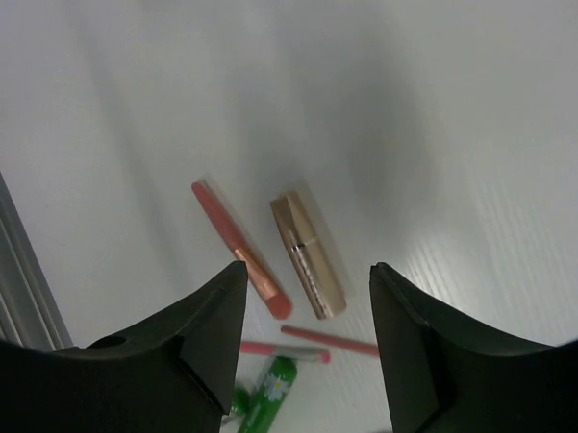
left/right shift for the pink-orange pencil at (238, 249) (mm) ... left 46
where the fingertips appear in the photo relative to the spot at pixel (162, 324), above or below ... above
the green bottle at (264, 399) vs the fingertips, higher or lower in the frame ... lower
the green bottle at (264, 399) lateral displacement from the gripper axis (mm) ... left 30
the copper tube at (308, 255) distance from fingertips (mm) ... 85
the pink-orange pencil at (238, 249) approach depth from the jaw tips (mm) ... 65
